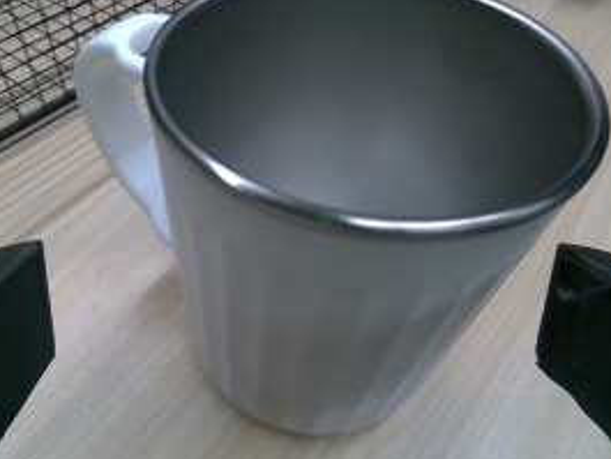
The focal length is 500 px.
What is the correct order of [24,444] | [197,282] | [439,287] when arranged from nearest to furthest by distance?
[439,287] → [197,282] → [24,444]

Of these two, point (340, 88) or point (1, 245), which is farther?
point (1, 245)

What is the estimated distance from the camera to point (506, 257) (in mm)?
89

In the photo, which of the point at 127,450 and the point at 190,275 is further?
the point at 127,450

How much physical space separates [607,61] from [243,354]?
0.306 metres

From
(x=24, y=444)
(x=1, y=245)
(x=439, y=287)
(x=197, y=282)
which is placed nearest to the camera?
(x=439, y=287)

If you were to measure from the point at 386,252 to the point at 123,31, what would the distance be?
0.094 meters

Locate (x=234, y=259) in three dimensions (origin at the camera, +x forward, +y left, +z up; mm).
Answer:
(91, 13, -5)

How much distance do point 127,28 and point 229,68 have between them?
29mm

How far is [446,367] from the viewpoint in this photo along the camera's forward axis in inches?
6.80

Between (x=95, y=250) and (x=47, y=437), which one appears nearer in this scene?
(x=47, y=437)

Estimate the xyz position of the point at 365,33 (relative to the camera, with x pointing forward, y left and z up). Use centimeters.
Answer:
(13.6, -1.6, 5.2)

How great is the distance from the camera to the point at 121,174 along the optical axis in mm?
159

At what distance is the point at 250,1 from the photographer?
0.122 metres

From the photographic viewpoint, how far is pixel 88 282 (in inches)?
6.97

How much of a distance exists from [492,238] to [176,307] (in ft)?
0.404

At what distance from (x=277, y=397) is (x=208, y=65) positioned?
86 mm

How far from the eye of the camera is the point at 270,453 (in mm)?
147

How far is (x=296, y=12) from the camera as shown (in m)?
0.130

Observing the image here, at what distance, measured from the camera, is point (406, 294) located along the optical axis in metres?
0.089

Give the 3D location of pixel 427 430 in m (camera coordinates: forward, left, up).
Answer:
(0.158, -0.037, -0.062)

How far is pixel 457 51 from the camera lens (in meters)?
0.131
